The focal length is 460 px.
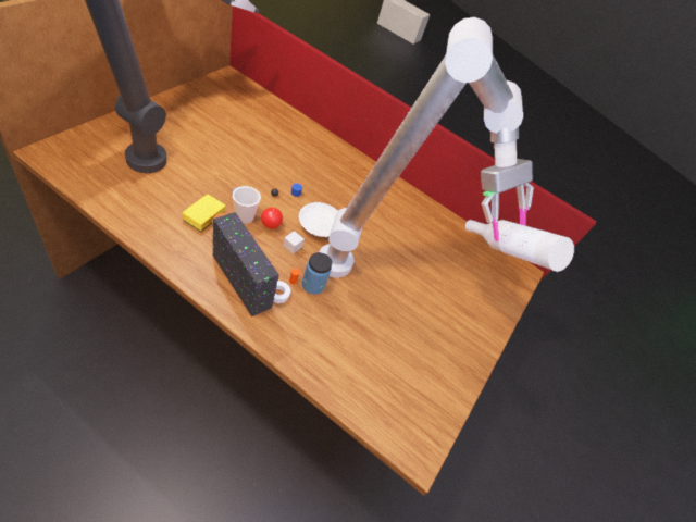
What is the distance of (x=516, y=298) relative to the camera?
1431 millimetres

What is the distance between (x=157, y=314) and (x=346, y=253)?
0.917 m

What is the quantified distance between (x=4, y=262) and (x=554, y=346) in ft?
7.680

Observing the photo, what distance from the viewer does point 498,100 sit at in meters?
0.932

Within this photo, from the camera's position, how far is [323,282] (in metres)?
1.214

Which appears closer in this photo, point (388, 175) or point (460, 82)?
point (460, 82)

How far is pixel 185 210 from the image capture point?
1284mm

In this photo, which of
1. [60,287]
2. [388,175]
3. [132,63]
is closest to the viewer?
[388,175]

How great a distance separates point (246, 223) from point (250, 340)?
38.5cm

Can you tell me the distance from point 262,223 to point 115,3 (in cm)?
61.9

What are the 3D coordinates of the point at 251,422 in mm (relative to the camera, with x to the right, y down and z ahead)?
(-337, 565, 1610)

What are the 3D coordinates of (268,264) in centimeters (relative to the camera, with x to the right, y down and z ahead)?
(-19.0, 0.9, 109.4)

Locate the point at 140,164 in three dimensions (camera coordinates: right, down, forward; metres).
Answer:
(-0.607, -0.282, 1.348)

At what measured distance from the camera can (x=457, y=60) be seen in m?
0.800

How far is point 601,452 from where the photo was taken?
1.872 m

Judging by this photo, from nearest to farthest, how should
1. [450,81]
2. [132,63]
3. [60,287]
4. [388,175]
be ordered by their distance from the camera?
1. [450,81]
2. [388,175]
3. [132,63]
4. [60,287]

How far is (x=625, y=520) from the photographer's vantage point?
5.650ft

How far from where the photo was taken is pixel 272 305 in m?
1.185

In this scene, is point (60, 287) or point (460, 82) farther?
point (60, 287)

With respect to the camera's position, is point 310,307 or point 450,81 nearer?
point 450,81

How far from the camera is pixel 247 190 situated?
1.330 m

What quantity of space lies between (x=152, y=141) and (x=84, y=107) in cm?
28.4

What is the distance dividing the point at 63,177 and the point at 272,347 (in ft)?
2.545
